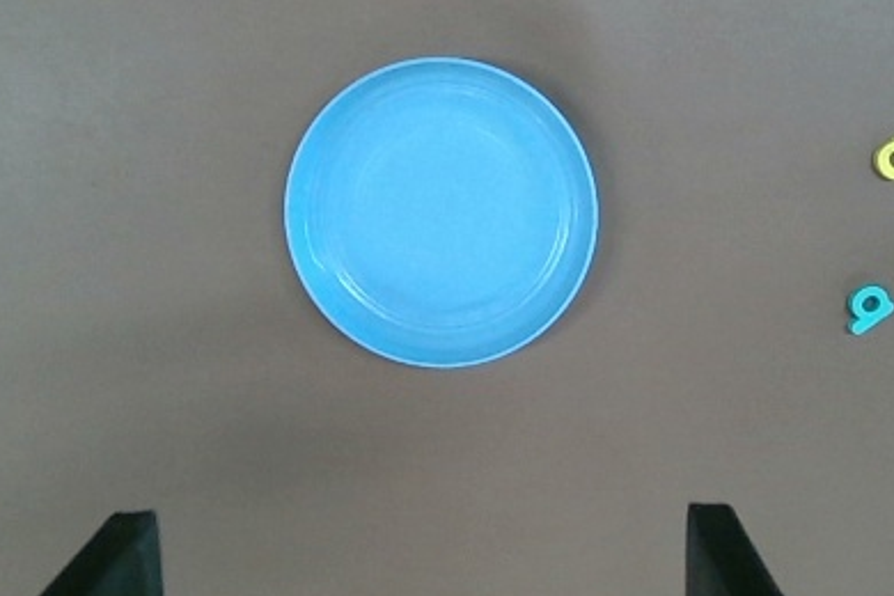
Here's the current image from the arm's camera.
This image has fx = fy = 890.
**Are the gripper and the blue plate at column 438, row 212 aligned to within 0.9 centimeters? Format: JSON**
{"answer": false}

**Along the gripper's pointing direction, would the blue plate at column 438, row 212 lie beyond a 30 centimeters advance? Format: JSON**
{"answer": true}

